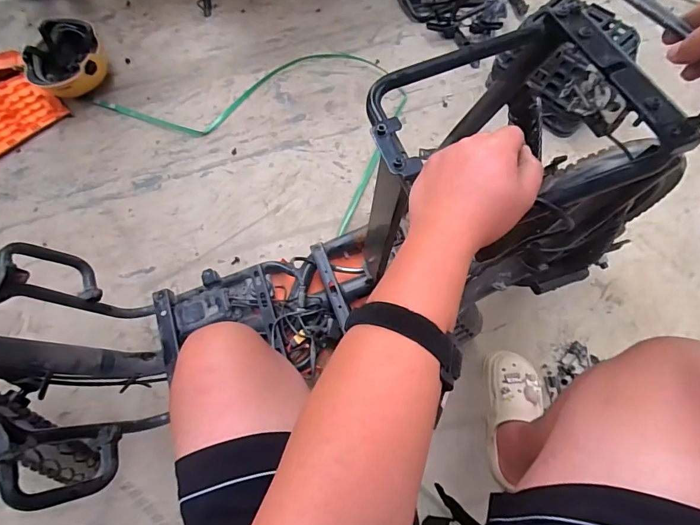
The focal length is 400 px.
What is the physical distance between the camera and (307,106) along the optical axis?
1.253m

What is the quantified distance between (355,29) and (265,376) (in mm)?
1347

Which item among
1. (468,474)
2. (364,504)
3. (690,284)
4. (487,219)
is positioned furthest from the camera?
(690,284)

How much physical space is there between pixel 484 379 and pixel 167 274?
0.807 m

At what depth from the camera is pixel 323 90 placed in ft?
4.218

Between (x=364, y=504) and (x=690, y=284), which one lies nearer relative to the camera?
(x=364, y=504)

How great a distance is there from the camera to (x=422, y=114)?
1.238 metres

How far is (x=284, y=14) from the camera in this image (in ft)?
4.690

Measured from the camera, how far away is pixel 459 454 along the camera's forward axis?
0.867 m

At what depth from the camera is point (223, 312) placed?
0.706 meters

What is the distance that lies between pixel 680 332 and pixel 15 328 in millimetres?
1569

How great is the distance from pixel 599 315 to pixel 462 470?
1.632ft

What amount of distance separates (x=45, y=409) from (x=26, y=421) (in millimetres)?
294

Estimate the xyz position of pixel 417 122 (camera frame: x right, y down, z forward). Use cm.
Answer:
(20.5, -43.1, 122.2)

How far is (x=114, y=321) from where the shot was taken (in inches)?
36.47

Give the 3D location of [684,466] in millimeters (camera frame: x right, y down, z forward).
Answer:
(307, 188, 385)

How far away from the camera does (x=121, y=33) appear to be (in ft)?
4.490

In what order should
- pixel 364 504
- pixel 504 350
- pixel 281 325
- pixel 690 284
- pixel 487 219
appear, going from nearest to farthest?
pixel 364 504
pixel 487 219
pixel 281 325
pixel 504 350
pixel 690 284

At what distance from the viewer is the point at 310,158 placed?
1.162 meters

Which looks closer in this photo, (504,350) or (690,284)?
(504,350)

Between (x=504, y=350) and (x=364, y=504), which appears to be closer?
(x=364, y=504)

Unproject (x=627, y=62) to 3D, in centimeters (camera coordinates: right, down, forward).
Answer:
(27.8, -20.2, 41.0)

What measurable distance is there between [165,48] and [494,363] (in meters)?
1.424
